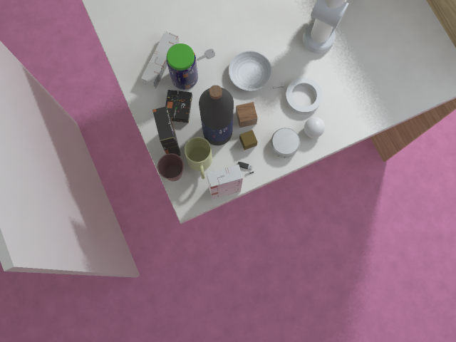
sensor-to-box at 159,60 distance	5 ft
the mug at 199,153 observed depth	5 ft
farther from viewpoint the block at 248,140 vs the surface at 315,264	The surface at 315,264
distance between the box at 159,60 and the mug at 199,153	1 ft
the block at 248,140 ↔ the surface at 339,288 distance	4 ft
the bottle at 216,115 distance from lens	4 ft
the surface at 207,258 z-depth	7 ft
